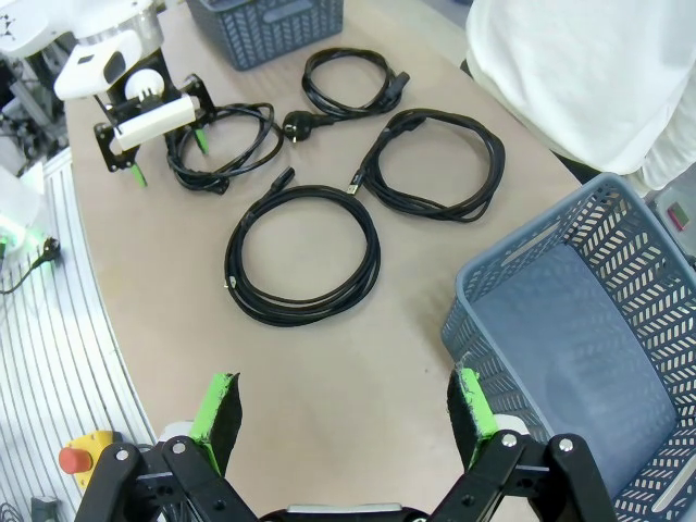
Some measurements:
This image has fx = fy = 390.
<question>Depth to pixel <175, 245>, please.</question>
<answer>About 437 mm</answer>
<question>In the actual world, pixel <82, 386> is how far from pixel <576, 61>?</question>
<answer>About 821 mm</answer>
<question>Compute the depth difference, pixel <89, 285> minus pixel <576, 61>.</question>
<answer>About 187 mm</answer>
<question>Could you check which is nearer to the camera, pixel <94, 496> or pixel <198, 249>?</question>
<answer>Pixel <94, 496></answer>
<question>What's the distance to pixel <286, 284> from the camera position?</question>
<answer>About 412 mm</answer>
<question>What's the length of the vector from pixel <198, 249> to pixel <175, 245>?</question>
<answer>About 32 mm</answer>
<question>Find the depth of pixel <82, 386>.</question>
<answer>About 492 mm</answer>
